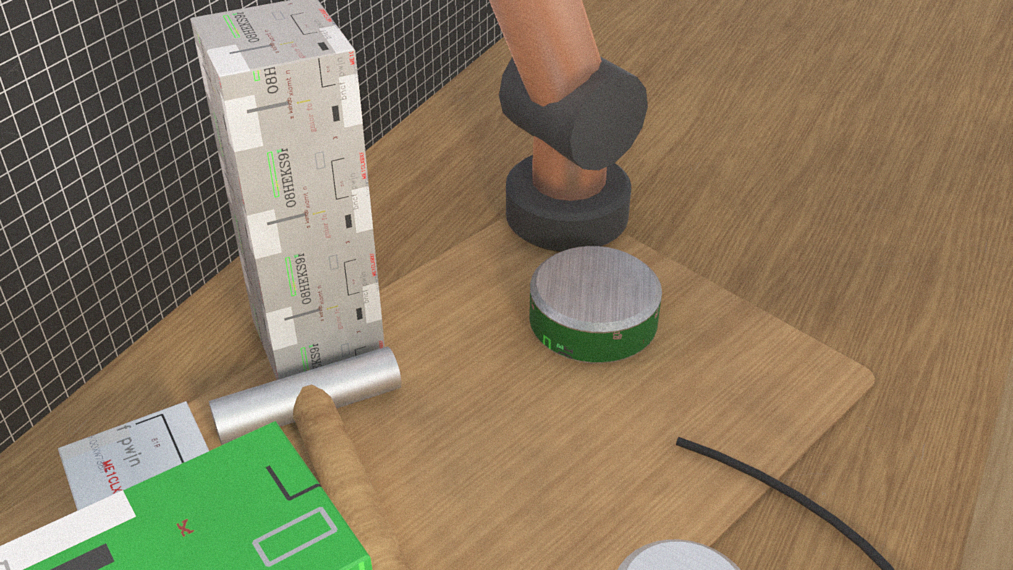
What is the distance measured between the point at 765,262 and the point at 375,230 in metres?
0.286

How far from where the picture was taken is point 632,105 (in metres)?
0.694

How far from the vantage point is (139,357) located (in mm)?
661

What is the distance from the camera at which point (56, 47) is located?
83.9 centimetres

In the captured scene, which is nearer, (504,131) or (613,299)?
(613,299)

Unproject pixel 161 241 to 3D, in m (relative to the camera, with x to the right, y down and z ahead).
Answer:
(-0.342, -0.043, 1.023)

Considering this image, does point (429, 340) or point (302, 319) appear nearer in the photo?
point (302, 319)

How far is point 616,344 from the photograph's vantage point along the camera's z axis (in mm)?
641

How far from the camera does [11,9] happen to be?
0.791 meters

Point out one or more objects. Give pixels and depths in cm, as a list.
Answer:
- hammer [326, 437]: 57.3 cm
- can [595, 304]: 64.6 cm

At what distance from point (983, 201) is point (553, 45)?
0.386 meters

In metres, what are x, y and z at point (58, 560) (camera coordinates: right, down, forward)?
(-0.119, 0.073, 0.274)

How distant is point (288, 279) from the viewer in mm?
587

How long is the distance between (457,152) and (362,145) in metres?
0.298

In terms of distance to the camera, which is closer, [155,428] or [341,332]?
[155,428]

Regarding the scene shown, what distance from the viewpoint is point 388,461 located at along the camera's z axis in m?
0.593

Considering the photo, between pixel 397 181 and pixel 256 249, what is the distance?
0.263m

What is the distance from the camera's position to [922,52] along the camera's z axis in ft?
3.240
